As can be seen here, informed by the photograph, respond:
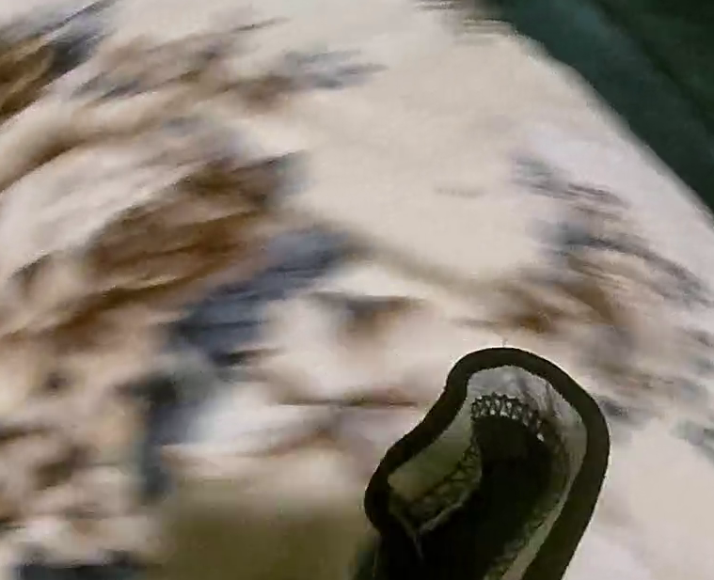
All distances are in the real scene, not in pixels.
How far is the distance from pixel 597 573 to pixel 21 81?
0.384 metres

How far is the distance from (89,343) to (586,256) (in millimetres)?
267

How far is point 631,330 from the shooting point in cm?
29.9

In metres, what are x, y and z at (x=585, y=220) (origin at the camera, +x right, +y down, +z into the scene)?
(0.142, -0.047, 0.341)

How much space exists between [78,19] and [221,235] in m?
0.208

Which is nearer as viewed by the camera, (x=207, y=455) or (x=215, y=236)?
(x=207, y=455)

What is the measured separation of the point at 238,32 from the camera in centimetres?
34.2

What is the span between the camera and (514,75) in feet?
1.386

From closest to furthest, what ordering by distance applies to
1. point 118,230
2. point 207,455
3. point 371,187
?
point 207,455
point 118,230
point 371,187

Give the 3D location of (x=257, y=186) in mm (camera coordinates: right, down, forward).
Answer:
(-48, -50, 269)

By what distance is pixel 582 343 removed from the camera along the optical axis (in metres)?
0.279

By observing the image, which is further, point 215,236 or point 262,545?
point 215,236

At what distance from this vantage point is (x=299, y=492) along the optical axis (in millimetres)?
195

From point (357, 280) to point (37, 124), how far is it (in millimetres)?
184

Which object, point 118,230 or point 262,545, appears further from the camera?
point 118,230

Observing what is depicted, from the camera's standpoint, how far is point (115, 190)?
0.244 m

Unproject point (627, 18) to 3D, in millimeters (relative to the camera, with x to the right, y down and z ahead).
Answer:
(234, -260, 443)

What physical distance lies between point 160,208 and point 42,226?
54 millimetres

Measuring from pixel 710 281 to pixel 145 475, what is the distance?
384mm

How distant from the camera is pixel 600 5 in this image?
45.6 centimetres

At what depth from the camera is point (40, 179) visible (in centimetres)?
23.6

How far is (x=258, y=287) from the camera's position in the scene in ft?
0.782

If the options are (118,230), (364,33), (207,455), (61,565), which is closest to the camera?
(61,565)
